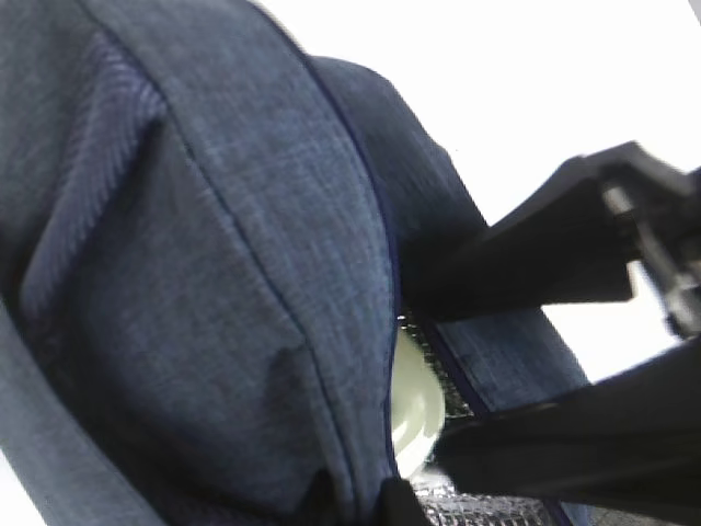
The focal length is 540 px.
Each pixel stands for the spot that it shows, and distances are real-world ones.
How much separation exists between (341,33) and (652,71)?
1.231 feet

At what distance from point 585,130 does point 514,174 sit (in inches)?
4.33

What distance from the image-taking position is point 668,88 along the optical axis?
1.911 feet

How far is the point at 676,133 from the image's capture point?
571 mm

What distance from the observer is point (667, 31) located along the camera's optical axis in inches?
23.78

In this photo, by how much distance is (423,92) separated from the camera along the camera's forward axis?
41.5 centimetres

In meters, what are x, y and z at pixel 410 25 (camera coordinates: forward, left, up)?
(0.421, -0.046, 0.170)

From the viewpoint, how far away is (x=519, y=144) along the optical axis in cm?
45.4

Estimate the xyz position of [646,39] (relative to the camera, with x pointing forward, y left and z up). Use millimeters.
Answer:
(581, -316, 219)

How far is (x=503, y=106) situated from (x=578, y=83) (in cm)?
10.7

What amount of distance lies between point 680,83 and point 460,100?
32.6cm

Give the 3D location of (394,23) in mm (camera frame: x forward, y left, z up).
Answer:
(413, -34, 169)

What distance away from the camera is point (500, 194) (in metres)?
0.43

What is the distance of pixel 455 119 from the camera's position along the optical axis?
16.72 inches

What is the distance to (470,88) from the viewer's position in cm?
44.1

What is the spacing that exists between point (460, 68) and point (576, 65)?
14.7 cm

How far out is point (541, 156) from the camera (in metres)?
0.46
